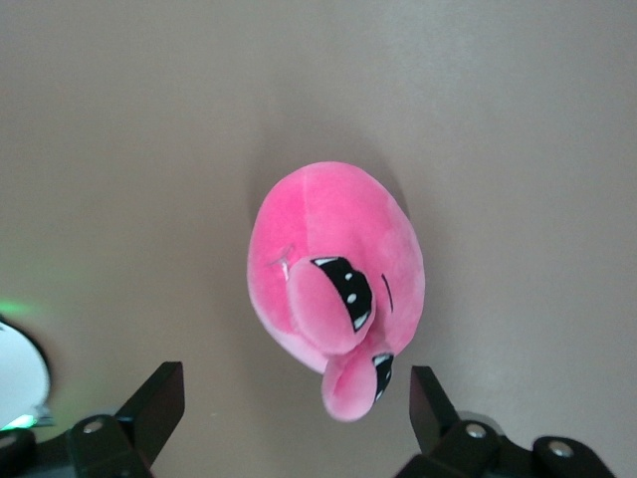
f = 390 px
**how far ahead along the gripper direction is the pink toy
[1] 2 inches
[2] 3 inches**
2

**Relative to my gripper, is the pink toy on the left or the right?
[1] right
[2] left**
1

